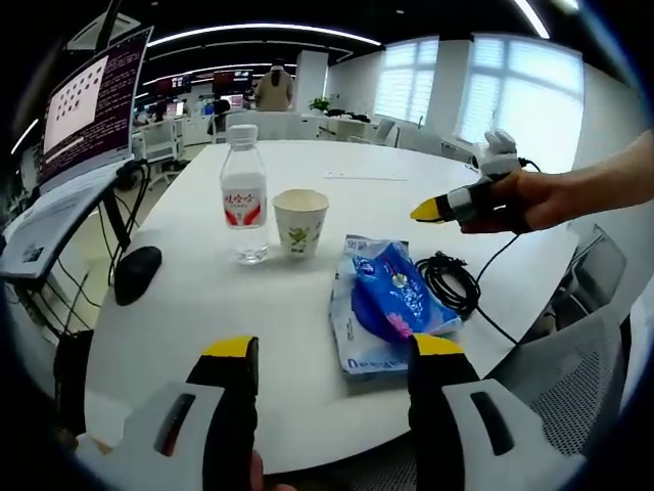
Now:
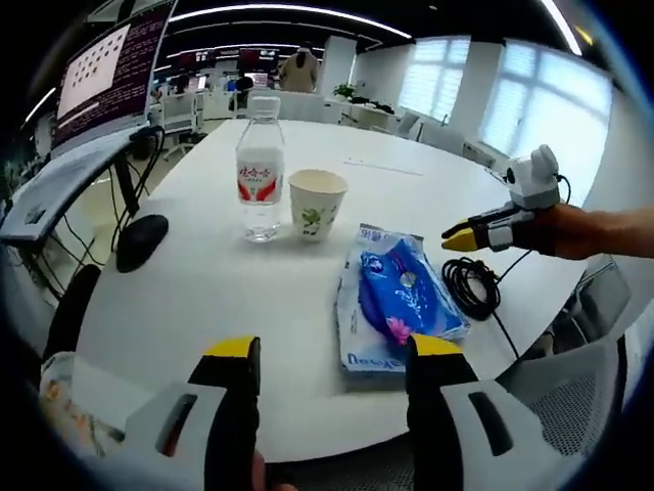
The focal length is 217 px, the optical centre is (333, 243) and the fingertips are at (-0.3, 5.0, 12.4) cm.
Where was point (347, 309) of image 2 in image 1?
[342, 318]
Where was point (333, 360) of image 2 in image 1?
[334, 367]
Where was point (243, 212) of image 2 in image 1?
[232, 236]
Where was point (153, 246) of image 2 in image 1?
[149, 276]
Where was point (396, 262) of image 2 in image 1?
[387, 265]
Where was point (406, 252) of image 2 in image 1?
[396, 254]
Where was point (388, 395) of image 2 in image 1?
[390, 394]
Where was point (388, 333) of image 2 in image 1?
[386, 334]
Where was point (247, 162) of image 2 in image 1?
[231, 189]
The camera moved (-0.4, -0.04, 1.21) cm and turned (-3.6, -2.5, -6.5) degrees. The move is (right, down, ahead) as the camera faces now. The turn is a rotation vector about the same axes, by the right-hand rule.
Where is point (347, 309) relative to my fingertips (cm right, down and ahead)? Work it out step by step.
Match in image 1: (342, 318)
Lens distortion: small
Corrected for the turn = (342, 318) rotated by (3.6, 2.5, 6.5) degrees = (344, 304)
Parallax in y = 304 - 309 = -5 px, too small to triangulate
Depth ~ 20.8 cm
Right of the camera ~ 1.4 cm
Down from the camera ~ 6.5 cm
From the fingertips = (right, down, depth) - fingertips = (1.4, 6.5, 20.8) - (-0.3, 5.0, 12.4) = (1.7, 1.5, 8.4) cm
Between the fingers? no
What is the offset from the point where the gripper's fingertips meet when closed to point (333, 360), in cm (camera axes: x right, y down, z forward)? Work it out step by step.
Match in image 1: (334, 367)
Lens distortion: too large to triangulate
Depth ~ 17.4 cm
Right of the camera ~ 0.0 cm
Down from the camera ~ 10.5 cm
From the fingertips = (right, down, depth) - fingertips = (0.0, 10.5, 17.4) - (-0.3, 5.0, 12.4) = (0.3, 5.5, 5.0) cm
Between the fingers? no
